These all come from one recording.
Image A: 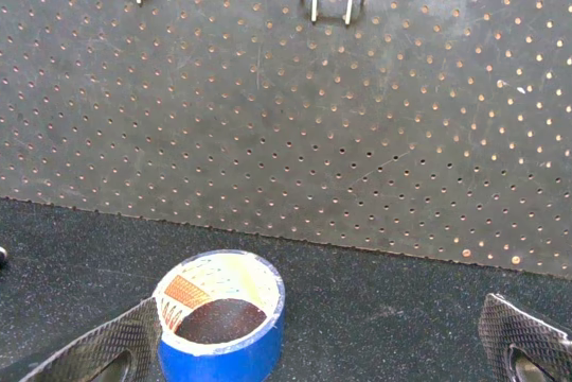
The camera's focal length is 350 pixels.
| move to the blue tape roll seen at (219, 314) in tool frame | Left by 8.8cm; down by 15.2cm; forward by 13.2cm. |
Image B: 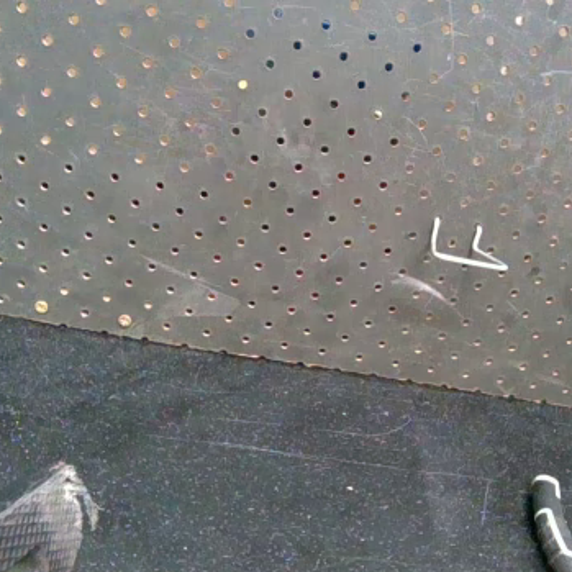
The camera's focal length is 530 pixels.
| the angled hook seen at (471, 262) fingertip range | 27.7cm. |
